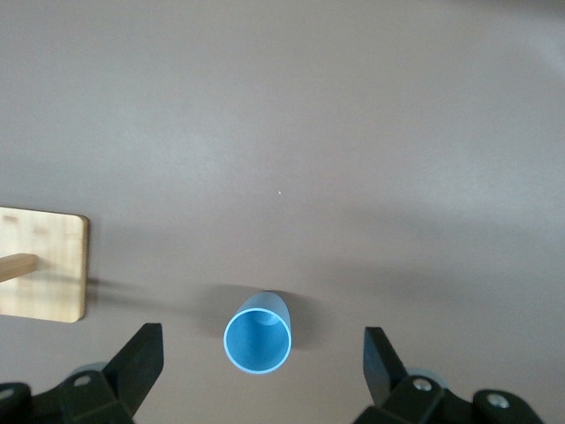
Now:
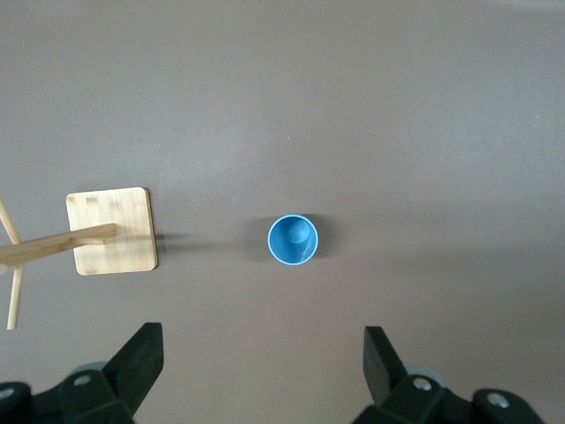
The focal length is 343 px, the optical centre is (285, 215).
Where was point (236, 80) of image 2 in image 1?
[227, 106]
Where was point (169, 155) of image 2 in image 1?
[123, 182]
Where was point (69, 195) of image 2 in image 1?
out of view
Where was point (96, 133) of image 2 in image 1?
[33, 135]
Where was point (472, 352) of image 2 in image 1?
out of view
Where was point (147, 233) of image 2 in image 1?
[76, 276]
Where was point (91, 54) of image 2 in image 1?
[44, 31]
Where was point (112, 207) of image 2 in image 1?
[36, 233]
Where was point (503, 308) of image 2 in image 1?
out of view
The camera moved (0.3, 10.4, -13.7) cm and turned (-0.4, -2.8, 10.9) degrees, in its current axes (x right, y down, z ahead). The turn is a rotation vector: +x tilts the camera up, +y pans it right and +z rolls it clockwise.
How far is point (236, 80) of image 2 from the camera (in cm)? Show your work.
Match in image 1: (227, 106)
Lens distortion: small
Without the rotation = (227, 106) rotated by (0.4, 2.8, -10.9) degrees = (224, 116)
Disparity in y = 116 − 80 = 36 px
Pixels from centre = 116 − 215 = -99 px
Depth = (focal length × move down − pixels from centre × move ahead) ÷ disparity = (343 × 10.4 − (-99) × (-13.7)) ÷ 36 = (3567.2 − 1356.3) ÷ 36 = 2210.9 ÷ 36 = 61.4 cm
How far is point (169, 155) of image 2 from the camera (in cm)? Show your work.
Match in image 1: (123, 182)
Lens distortion: small
Without the rotation = (123, 182) rotated by (0.4, 2.8, -10.9) degrees = (139, 209)
Disparity in y = 209 − 155 = 54 px
Pixels from centre = 209 − 215 = -6 px
Depth = (focal length × move down − pixels from centre × move ahead) ÷ disparity = (343 × 10.4 − (-6) × (-13.7)) ÷ 54 = (3567.2 − 82.2) ÷ 54 = 3485 ÷ 54 = 64.5 cm
